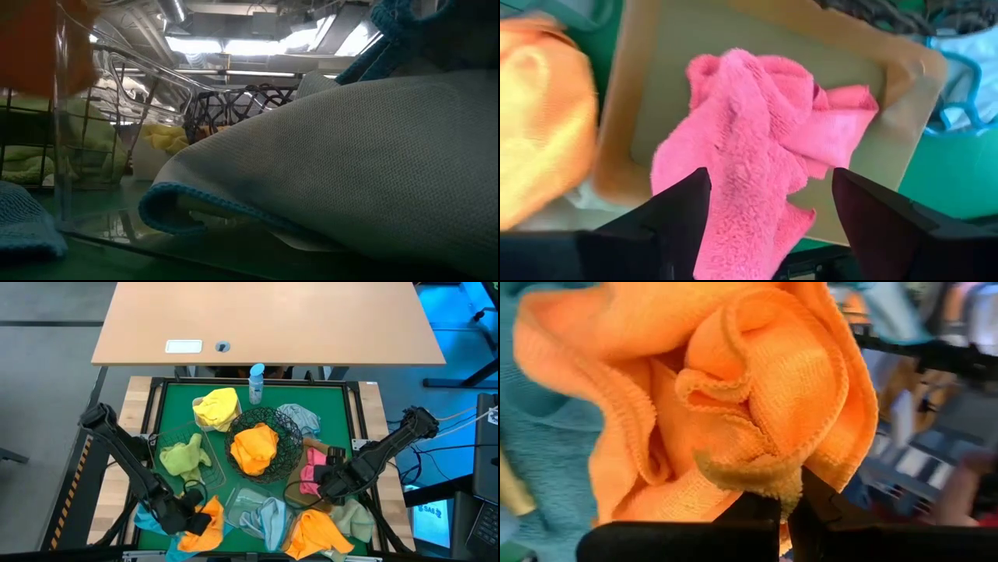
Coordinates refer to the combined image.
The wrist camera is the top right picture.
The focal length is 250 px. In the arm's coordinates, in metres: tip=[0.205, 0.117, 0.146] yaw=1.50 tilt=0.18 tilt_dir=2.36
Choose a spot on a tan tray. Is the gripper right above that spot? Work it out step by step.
Tan tray: pixel (904, 116)
Where the gripper would land: (740, 124)
Error right in the picture ~ 0.156 m
Error up in the picture ~ 0.011 m
Picture right, in the arm's axes = (cos(yaw), sin(yaw)) = (cos(1.50), sin(1.50)) = (0.071, 0.997)
Picture up, in the arm's axes = (-sin(yaw), cos(yaw)) = (-0.997, 0.071)
Move = error right * picture right + error up * picture up = 0.156 * (0.071, 0.997) + 0.011 * (-0.997, 0.071) = (0.000, 0.156) m
Goal = tip + move = (0.205, 0.117) + (0.000, 0.156) = (0.205, 0.273) m
Distance to move = sqrt(0.000**2 + 0.156**2) = 0.156 m
Lined up (within 0.02 m)? 0.156 >= 0.02, so no
